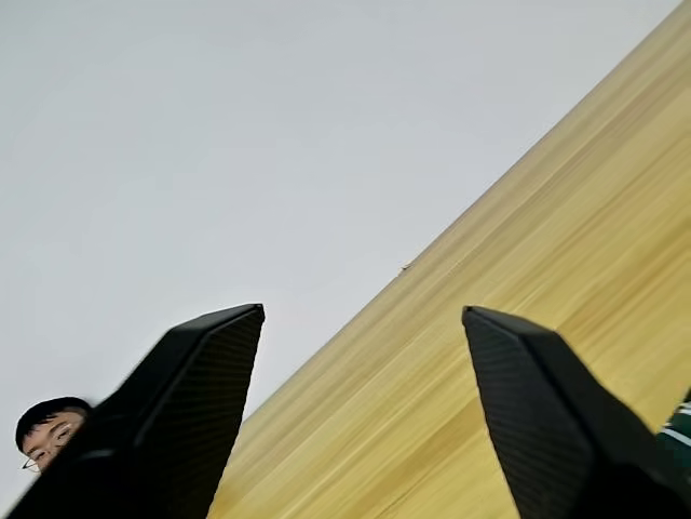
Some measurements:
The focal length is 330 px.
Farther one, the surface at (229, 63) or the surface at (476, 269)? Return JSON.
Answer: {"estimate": "surface at (229, 63)"}
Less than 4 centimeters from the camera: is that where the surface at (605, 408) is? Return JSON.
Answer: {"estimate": false}
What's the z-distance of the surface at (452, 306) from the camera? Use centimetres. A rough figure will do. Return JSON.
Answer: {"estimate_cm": 44}
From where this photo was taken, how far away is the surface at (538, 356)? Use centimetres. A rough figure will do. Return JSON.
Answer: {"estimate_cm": 6}
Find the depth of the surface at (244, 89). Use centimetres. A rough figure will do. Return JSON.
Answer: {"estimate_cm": 63}
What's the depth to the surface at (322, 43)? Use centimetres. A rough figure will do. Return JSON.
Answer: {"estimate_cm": 62}
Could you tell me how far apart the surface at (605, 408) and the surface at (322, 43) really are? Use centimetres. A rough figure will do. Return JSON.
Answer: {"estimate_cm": 74}
